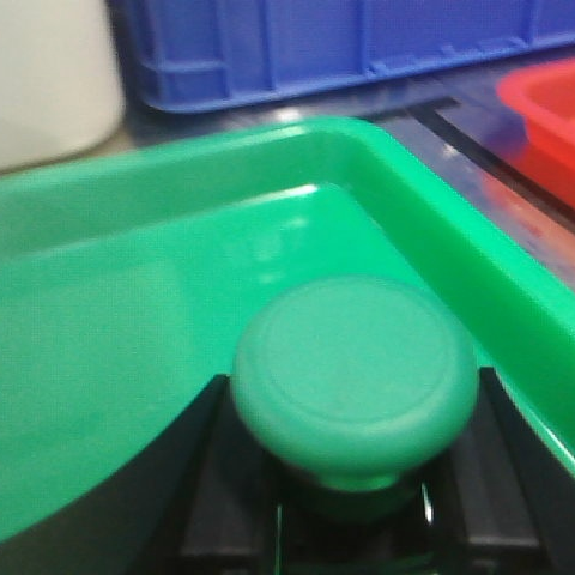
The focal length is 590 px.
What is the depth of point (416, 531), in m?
0.097
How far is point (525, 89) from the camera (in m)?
0.351
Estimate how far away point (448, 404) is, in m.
0.080
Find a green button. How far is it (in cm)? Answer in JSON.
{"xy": [355, 386], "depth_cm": 8.1}
